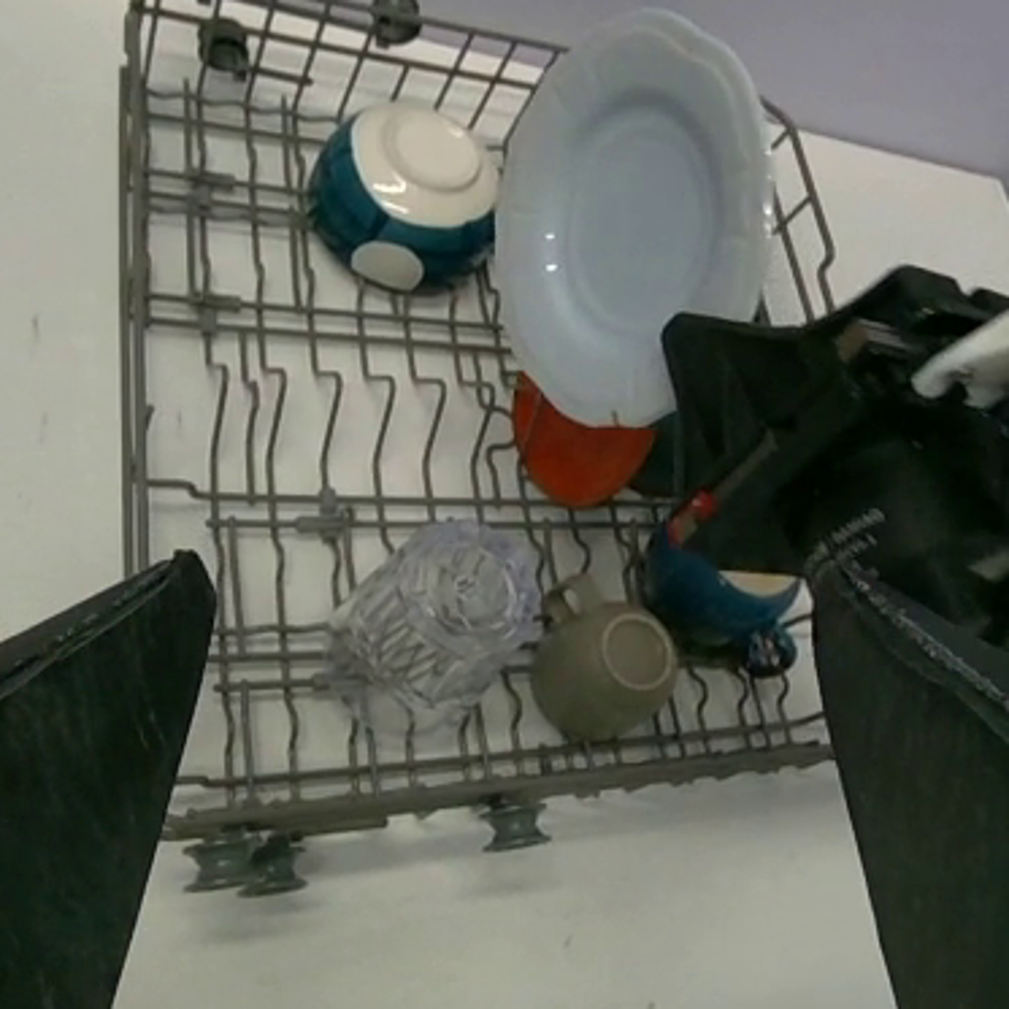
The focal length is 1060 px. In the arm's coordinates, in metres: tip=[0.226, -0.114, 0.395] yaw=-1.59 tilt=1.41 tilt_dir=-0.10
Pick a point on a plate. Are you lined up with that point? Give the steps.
Plate: at (637, 179)
Spot straight below the gripper: (184, 859)
Error right in the picture: about 0.095 m
Error up in the picture: about 0.220 m
Picture right, in the arm's axes = (cos(yaw), sin(yaw)) = (cos(-1.59), sin(-1.59)) = (-0.019, -1.000)
Picture up, in the arm's axes = (-sin(yaw), cos(yaw)) = (1.000, -0.019)
Move = error right * picture right + error up * picture up = 0.095 * (-0.019, -1.000) + 0.220 * (1.000, -0.019) = (0.218, -0.099) m
New position = tip + move = (0.226, -0.114) + (0.218, -0.099) = (0.444, -0.213) m
Distance to move = sqrt(0.218^2 + (-0.099)^2) = 0.239 m
Lined up (within 0.02 m)? 0.239 >= 0.02, so no
